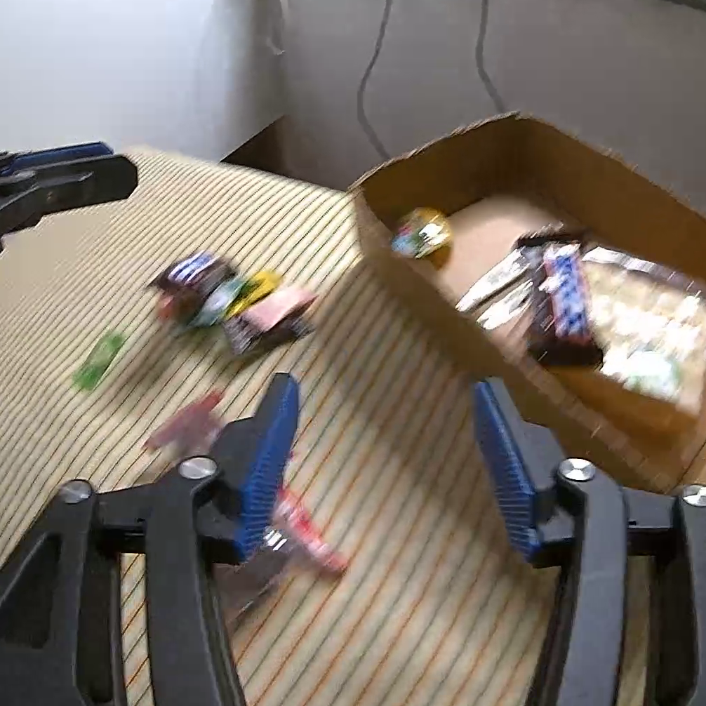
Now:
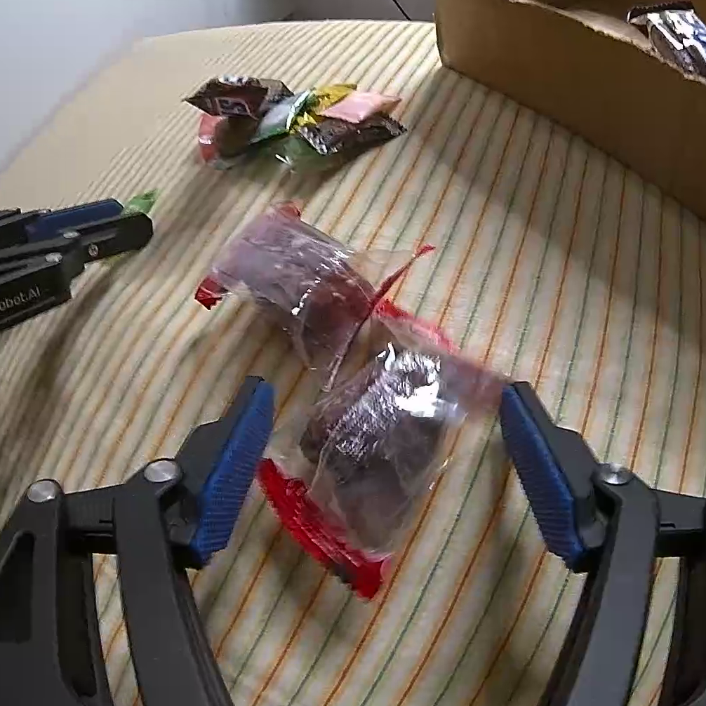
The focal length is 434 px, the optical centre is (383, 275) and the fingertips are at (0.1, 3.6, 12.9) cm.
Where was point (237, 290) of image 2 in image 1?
[171, 444]
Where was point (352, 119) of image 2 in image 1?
[270, 321]
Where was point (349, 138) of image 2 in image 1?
[267, 336]
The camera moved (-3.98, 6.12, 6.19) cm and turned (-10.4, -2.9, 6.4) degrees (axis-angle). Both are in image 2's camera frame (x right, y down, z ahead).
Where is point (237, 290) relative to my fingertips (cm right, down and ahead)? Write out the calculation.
In image 1: (171, 444)
Lens distortion: too large to triangulate
Depth: about 13.3 cm
Right of the camera: about -4.7 cm
Down from the camera: about 0.5 cm
From the fingertips = (right, down, depth) - fingertips = (-4.7, 0.5, 13.3) - (0.1, 3.6, 12.9) = (-4.8, -3.1, 0.4) cm
Would the fingertips close on that exact spot? no
